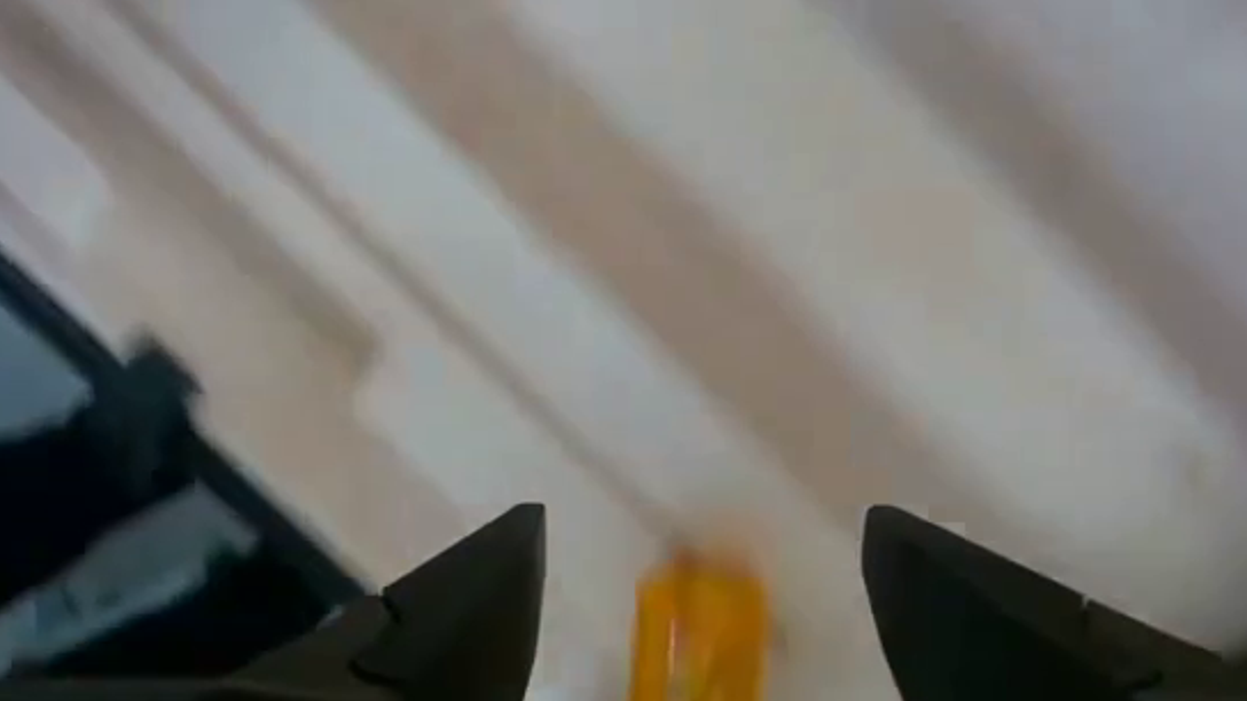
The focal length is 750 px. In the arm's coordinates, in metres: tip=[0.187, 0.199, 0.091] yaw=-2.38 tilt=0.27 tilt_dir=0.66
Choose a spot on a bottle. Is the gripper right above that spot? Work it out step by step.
Bottle: at (697, 681)
Spot straight below the gripper: (776, 354)
Offset right in the image ≈ -0.015 m
Offset up in the image ≈ -0.093 m
Image right, in the arm's axes = (cos(yaw), sin(yaw)) = (cos(-2.38), sin(-2.38)) = (-0.724, -0.690)
Image up, in the arm's axes = (-sin(yaw), cos(yaw)) = (0.690, -0.724)
Move = offset right × image right + offset up × image up = -0.015 × (-0.724, -0.690) + (-0.093) × (0.690, -0.724) = (-0.053, 0.078) m
Goal = tip + move = (0.187, 0.199) + (-0.053, 0.078) = (0.134, 0.277) m
Distance to move = √((-0.053)² + 0.078²) = 0.094 m
Lined up (within 0.02 m)? 0.094 ≥ 0.02, so no
